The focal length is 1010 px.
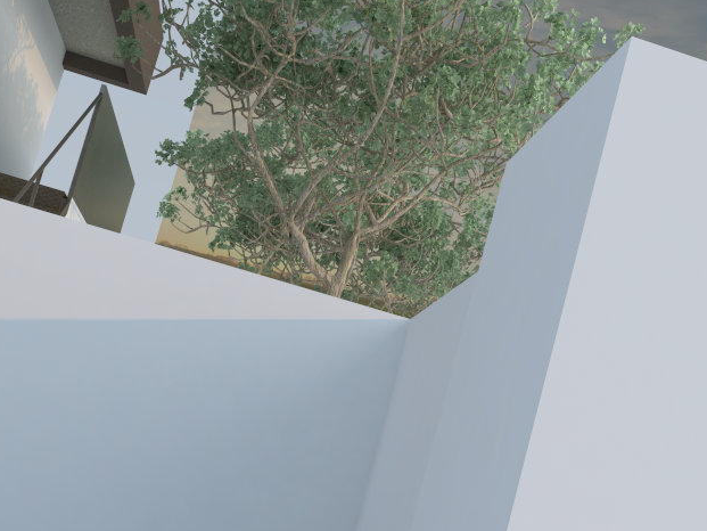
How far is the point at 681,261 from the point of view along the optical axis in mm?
2238

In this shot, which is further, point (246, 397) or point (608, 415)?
point (246, 397)

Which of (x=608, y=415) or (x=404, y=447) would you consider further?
(x=404, y=447)

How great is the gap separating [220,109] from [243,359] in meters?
15.8

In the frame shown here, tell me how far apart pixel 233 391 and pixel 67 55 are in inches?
286

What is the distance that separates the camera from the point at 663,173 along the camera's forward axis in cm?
227

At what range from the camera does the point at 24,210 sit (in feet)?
19.9

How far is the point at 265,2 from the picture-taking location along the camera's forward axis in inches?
334

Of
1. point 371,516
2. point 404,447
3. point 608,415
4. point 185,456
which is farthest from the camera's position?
point 185,456

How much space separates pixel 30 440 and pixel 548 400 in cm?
440

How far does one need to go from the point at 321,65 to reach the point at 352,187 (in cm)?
136

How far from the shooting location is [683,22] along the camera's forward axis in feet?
66.5

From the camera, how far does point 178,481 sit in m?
5.88

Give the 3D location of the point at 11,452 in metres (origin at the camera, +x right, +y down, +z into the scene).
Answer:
(-2.00, 1.09, 5.78)

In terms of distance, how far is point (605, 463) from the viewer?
213 cm

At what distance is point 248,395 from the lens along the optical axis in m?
6.03

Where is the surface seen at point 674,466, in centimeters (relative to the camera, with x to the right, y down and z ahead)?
(70, 44, 215)

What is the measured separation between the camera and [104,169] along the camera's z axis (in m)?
9.87

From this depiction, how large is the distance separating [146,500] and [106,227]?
18.1 ft

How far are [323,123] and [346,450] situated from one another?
4261mm

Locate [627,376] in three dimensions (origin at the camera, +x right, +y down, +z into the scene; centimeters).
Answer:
(60, 24, 217)

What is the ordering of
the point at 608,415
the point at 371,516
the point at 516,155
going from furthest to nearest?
the point at 371,516 > the point at 516,155 > the point at 608,415

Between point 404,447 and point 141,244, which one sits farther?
point 141,244
